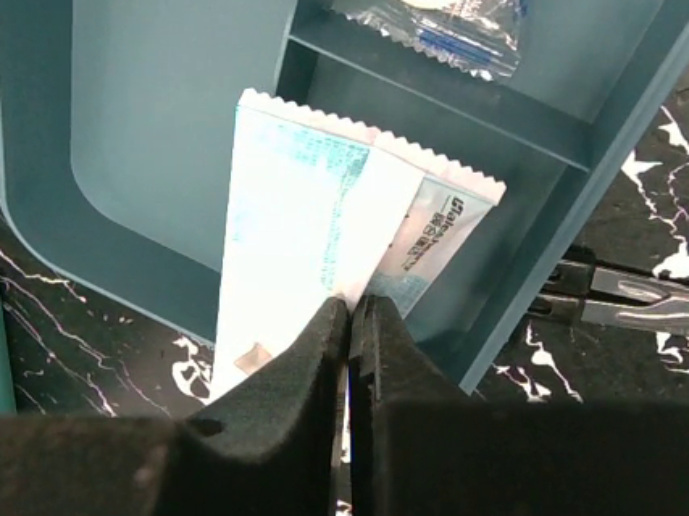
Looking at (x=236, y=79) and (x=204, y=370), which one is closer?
(x=236, y=79)

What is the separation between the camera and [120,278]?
0.21 meters

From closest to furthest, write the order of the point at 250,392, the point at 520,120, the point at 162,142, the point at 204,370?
the point at 250,392, the point at 520,120, the point at 162,142, the point at 204,370

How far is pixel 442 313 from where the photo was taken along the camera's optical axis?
0.21 meters

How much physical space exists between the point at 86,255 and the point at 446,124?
0.414 feet

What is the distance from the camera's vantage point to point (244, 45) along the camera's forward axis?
6.84 inches

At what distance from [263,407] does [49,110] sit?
15.5 cm

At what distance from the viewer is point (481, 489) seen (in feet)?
0.10

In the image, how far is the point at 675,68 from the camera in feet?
0.38

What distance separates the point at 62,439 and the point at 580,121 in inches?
5.86

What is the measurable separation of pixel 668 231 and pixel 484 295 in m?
0.06

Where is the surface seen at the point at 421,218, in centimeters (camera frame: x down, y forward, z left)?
(-0.9, 14.3, -1.8)

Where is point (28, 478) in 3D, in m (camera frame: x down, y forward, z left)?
(0.011, 0.033, 0.016)

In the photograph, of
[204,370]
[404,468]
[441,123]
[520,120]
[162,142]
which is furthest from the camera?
[204,370]

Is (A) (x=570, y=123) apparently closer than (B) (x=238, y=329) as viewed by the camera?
Yes

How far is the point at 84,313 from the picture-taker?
270 mm

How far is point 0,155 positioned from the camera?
19.0cm

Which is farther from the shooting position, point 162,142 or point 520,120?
point 162,142

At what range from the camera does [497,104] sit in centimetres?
15.1

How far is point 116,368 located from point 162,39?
0.524 ft

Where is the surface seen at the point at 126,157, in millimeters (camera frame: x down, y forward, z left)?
(-33, 212, 71)

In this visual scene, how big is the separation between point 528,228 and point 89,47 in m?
0.14

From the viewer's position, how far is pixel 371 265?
0.15m
